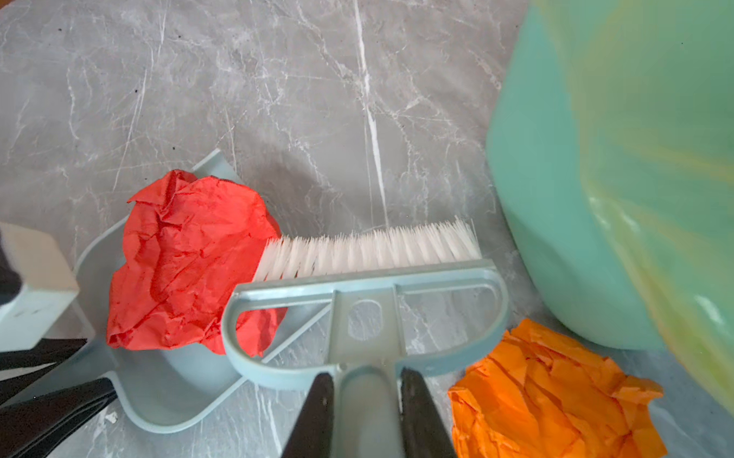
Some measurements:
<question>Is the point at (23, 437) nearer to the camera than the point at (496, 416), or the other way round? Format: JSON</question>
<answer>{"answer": "point at (23, 437)"}</answer>
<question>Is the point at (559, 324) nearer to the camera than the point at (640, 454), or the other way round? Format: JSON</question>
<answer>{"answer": "point at (640, 454)"}</answer>
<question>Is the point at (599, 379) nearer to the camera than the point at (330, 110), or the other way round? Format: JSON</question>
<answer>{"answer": "point at (599, 379)"}</answer>
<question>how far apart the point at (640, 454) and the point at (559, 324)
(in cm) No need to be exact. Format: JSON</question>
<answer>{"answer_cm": 7}</answer>
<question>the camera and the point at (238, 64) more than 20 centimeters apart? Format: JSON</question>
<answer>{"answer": true}</answer>
